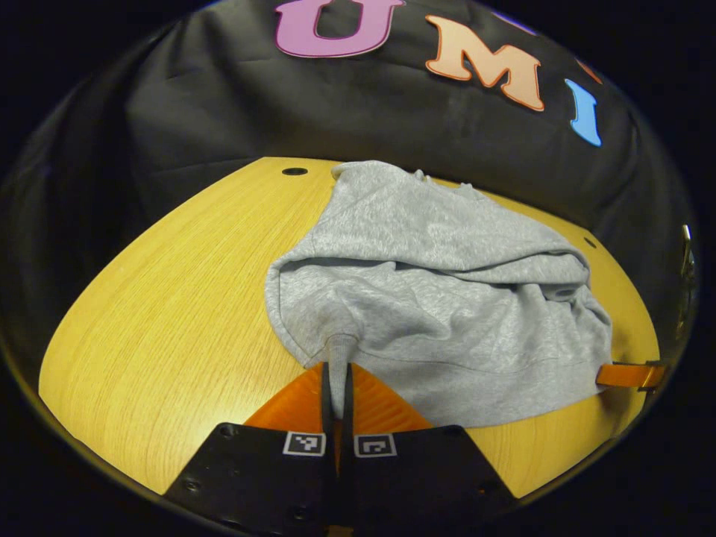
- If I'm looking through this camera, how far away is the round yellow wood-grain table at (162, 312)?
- Roughly 14.8 centimeters.
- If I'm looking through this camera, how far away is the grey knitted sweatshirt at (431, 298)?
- Roughly 18.8 centimeters.
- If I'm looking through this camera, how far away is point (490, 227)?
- Roughly 27.3 centimeters.
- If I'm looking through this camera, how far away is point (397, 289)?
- Roughly 19.1 centimeters.
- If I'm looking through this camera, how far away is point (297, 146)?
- Roughly 50.4 centimeters.
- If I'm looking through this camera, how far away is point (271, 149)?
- Roughly 50.5 centimeters.
